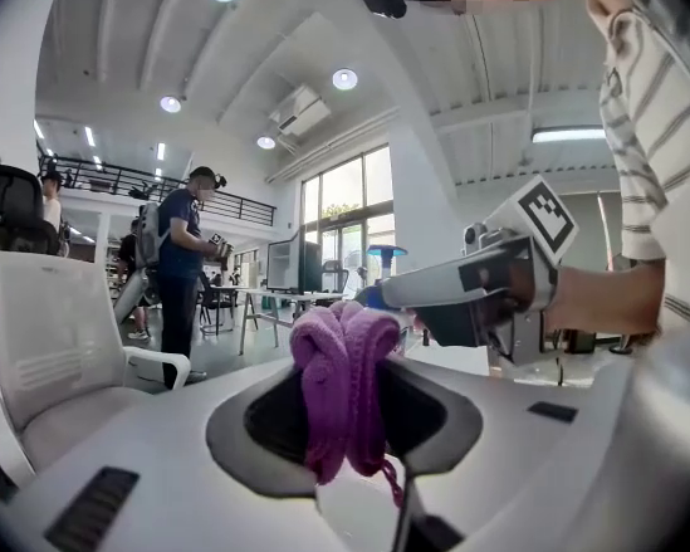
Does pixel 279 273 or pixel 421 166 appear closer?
pixel 279 273

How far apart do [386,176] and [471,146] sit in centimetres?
253.9

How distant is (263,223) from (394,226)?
14.314 ft

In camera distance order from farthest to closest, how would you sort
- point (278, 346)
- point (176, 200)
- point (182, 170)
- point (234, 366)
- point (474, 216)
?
point (182, 170) > point (474, 216) > point (278, 346) > point (234, 366) > point (176, 200)

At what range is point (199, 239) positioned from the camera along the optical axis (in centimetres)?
98.8

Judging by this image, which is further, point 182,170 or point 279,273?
point 182,170

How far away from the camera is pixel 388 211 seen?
4277mm

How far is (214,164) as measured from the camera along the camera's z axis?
4414 mm

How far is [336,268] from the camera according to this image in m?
2.604

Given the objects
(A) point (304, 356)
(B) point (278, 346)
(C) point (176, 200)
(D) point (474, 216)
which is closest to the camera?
(A) point (304, 356)

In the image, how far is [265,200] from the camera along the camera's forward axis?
592.2 cm

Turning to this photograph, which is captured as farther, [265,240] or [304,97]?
[265,240]

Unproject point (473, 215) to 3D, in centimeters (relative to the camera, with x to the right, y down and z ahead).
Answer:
(232.6, -106.1, 299.5)

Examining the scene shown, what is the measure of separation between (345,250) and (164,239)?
4.366m

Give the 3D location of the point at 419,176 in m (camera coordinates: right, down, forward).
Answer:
(1.577, -2.068, 3.573)

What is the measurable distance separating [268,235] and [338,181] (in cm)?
284.7

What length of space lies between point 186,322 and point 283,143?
5.690 metres

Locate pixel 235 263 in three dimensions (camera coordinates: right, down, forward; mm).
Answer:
(-3720, -400, 5900)

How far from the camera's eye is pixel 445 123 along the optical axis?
1.502 m

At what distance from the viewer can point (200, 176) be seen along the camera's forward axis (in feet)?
3.402

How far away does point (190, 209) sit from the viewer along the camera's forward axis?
0.946 meters

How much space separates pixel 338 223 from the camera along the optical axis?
16.862 feet

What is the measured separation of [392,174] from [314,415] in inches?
184.40
